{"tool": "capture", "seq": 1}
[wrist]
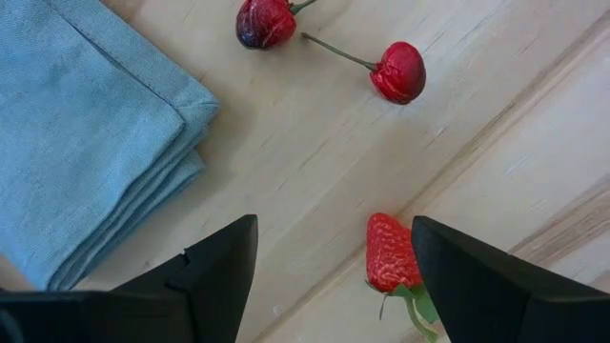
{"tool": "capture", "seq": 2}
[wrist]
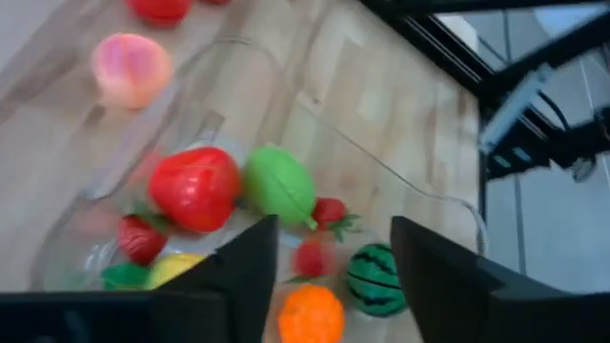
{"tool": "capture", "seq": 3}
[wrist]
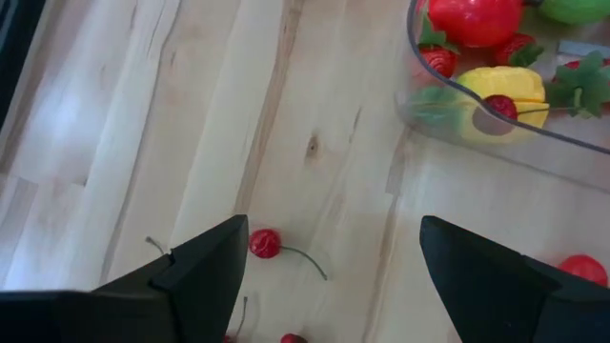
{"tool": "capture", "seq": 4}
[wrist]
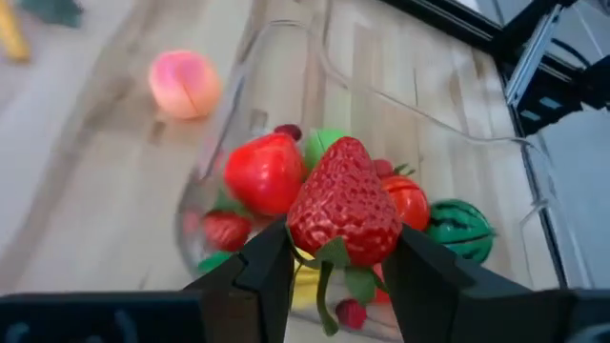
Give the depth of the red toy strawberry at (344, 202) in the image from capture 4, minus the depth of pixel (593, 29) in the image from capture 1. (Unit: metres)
-0.041 meters.
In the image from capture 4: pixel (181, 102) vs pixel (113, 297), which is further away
Pixel (181, 102).
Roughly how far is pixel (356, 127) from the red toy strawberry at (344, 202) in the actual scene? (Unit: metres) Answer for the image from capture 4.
0.261 meters.
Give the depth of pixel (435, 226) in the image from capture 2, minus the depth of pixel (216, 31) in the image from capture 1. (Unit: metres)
0.252 meters.
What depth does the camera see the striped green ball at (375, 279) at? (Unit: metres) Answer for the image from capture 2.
0.250 meters.
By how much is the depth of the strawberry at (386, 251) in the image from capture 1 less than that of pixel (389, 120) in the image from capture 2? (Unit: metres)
0.266 meters.
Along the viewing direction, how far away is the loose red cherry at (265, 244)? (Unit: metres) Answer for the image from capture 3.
0.219 meters.
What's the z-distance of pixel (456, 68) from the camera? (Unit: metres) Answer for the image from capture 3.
0.223 meters.
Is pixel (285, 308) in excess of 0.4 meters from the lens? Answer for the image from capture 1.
No.
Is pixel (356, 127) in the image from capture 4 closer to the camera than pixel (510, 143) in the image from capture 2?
Yes.
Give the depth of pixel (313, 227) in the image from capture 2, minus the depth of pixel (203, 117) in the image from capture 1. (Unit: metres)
0.134 meters.
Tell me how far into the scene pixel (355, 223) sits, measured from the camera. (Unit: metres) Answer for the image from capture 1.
0.150 meters.
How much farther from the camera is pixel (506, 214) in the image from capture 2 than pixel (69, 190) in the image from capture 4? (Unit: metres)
1.638 meters.
